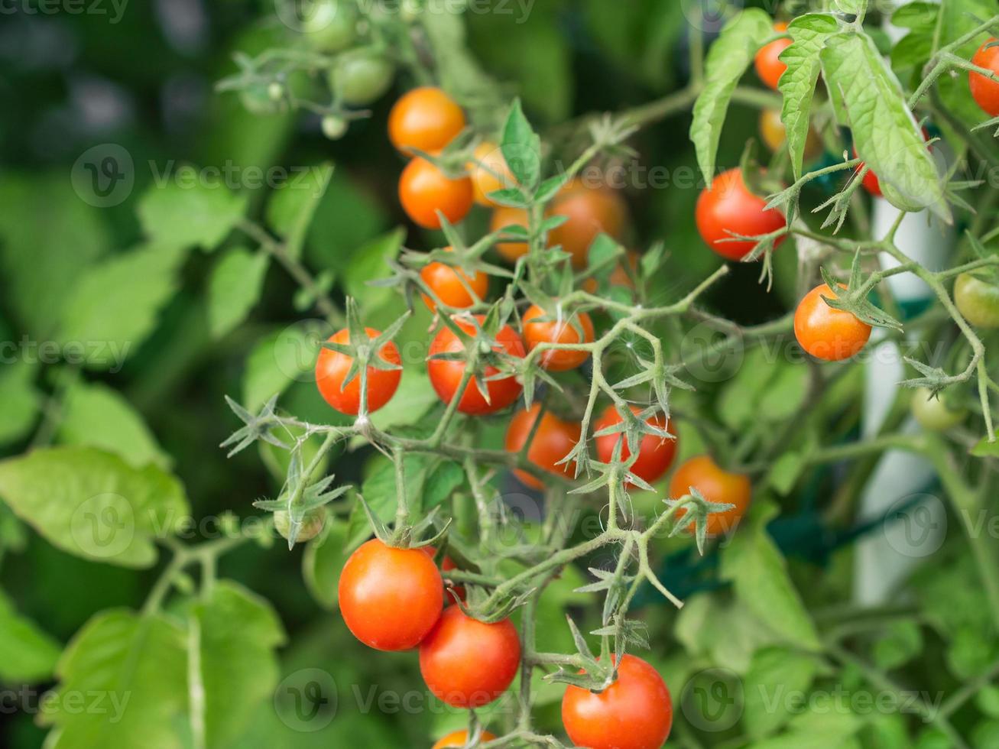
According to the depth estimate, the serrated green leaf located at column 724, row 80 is 14.4 inches from the camera.
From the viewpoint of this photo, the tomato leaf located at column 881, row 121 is 12.4 inches away.
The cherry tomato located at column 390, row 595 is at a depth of 13.7 inches.
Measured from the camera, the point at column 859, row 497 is 20.1 inches away.
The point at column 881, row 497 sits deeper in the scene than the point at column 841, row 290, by 6.6 inches.
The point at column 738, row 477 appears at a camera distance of 17.7 inches.
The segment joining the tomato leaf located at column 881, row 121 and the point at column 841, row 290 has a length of 1.7 inches.
